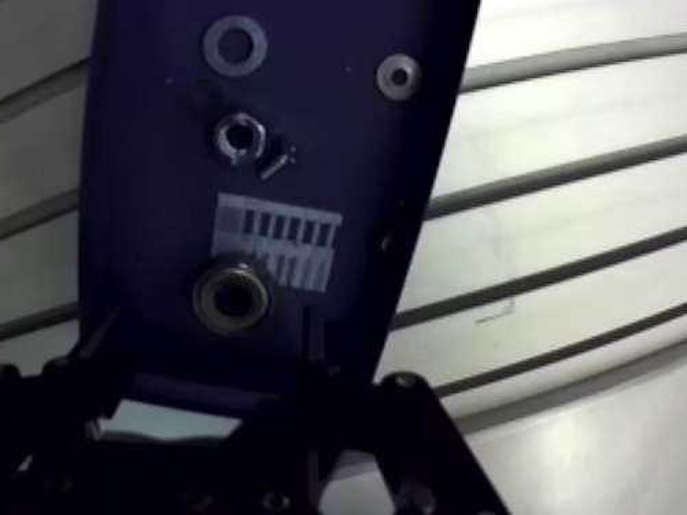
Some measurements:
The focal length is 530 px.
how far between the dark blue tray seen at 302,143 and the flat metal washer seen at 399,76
Estimated: 4.5 centimetres.
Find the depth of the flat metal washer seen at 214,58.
17.9 centimetres.
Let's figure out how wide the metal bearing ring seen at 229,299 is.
That'd be about 3.1 centimetres.
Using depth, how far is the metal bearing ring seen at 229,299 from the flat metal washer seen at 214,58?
It's about 9.9 centimetres.
